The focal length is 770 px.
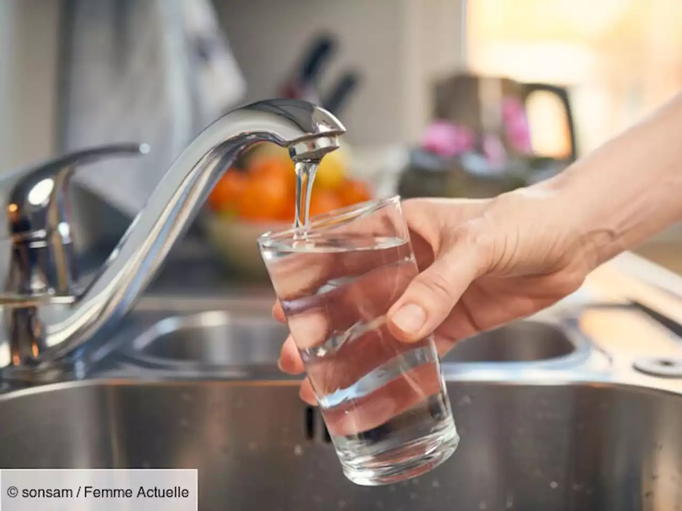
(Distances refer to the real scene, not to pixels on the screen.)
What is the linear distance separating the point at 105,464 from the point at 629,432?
0.38 metres

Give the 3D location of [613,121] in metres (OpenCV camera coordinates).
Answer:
(1.03, -0.50, 2.90)

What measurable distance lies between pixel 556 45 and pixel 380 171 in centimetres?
203

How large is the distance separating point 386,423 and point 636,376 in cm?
25

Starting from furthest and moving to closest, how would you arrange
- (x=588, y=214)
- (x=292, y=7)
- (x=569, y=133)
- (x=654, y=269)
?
1. (x=292, y=7)
2. (x=569, y=133)
3. (x=654, y=269)
4. (x=588, y=214)

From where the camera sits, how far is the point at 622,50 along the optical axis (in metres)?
2.92

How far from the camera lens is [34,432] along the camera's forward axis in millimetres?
547

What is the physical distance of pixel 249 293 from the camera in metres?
0.90

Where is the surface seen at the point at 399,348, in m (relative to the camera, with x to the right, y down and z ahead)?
(0.03, 0.05, 0.41)

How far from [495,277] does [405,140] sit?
148cm

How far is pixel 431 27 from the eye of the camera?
6.97 feet

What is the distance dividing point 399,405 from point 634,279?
63 cm

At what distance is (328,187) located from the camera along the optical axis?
1142mm

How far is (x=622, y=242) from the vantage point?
590 mm

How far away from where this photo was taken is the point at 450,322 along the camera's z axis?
1.94 feet

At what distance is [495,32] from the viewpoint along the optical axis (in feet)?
10.1

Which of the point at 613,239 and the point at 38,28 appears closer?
the point at 613,239

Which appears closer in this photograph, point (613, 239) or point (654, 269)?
point (613, 239)

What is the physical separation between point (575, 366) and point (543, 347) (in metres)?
0.18

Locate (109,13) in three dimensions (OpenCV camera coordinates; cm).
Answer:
(-32, -33, 105)

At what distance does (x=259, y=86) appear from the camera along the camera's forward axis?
187cm

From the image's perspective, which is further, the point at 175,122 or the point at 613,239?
the point at 175,122

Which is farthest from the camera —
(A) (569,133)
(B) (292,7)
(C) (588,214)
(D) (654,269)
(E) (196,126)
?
(B) (292,7)
